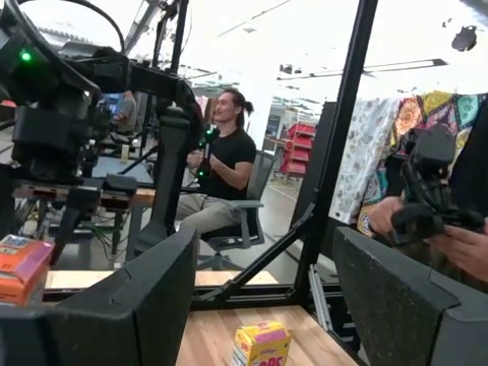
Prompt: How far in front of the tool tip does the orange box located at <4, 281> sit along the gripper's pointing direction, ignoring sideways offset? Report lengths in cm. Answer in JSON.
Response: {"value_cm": 10.6}

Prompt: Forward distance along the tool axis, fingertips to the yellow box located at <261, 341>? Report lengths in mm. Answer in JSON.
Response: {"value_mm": 269}

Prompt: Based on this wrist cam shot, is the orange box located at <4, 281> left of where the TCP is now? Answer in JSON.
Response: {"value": true}

